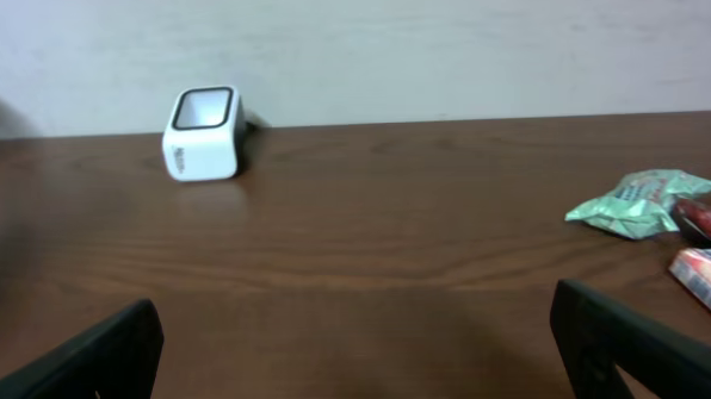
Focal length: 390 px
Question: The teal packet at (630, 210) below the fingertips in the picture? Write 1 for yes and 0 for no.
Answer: 0

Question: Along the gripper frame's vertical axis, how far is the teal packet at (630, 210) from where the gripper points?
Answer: down: 9.0 centimeters

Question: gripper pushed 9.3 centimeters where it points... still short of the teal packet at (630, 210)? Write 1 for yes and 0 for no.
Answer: 1

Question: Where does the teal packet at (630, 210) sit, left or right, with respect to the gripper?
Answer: right

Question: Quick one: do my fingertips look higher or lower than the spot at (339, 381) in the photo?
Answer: higher

